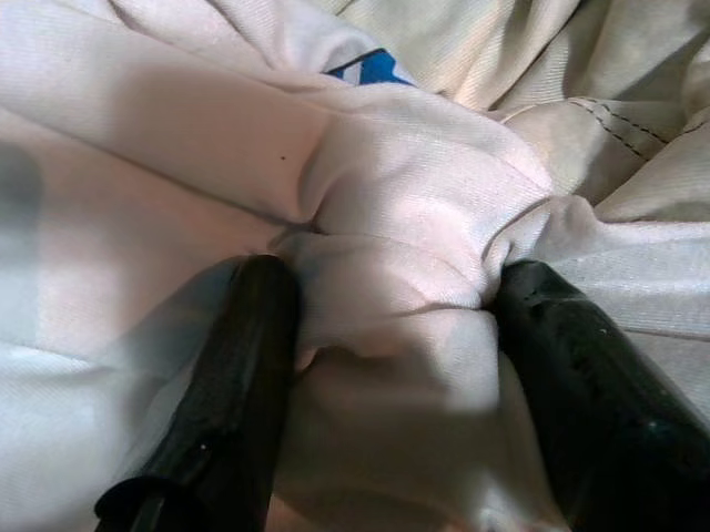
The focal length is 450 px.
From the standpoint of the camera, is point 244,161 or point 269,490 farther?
point 244,161

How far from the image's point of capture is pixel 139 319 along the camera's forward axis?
8.9 centimetres

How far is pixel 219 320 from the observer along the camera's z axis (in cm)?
7.4

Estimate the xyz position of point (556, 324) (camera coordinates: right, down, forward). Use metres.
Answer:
(0.032, 0.010, 0.072)

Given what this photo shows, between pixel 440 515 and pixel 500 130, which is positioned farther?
pixel 500 130

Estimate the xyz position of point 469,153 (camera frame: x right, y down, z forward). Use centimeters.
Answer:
(2.4, -2.2, 9.3)

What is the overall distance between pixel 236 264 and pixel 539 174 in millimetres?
64

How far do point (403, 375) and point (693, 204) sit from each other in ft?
0.221

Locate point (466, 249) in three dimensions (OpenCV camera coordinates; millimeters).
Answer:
(22, -2, 89)

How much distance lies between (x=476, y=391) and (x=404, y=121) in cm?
5.7

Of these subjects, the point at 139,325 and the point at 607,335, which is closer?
the point at 607,335

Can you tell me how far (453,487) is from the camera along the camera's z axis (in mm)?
72

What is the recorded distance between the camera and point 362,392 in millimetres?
77

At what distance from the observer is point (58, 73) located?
0.084m

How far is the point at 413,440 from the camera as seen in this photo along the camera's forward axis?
0.075 metres

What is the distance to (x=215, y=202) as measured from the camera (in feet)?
0.312

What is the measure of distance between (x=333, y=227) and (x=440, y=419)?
41mm

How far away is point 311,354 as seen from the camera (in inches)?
3.20

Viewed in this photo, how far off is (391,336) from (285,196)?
38 millimetres

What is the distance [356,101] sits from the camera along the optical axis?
10.0 centimetres

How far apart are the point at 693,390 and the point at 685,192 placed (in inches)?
1.63
